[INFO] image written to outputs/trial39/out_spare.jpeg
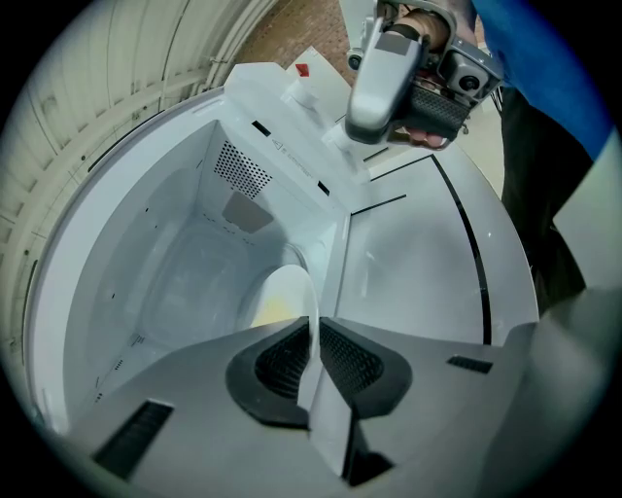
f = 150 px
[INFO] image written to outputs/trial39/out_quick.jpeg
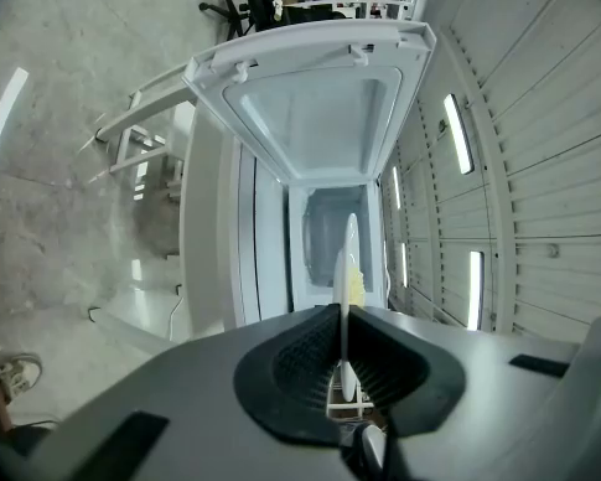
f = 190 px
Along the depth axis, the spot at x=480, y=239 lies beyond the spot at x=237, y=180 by 151.9cm.
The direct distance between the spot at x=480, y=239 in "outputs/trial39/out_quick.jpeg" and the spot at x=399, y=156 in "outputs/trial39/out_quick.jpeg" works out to 316.1cm.
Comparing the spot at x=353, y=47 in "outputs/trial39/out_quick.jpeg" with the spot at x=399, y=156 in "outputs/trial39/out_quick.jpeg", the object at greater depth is the spot at x=399, y=156 in "outputs/trial39/out_quick.jpeg".
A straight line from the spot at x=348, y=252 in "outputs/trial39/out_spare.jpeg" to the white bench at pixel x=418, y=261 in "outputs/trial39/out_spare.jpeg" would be 9.2cm long.
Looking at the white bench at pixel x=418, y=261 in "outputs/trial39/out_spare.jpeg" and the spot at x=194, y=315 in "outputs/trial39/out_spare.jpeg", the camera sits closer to the white bench at pixel x=418, y=261 in "outputs/trial39/out_spare.jpeg".
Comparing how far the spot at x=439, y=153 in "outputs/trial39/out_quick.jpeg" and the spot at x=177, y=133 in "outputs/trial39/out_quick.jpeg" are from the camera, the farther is the spot at x=439, y=153 in "outputs/trial39/out_quick.jpeg".
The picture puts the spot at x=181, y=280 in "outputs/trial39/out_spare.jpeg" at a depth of 23.9cm.
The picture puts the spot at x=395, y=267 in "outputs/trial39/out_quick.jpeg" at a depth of 442.3cm.
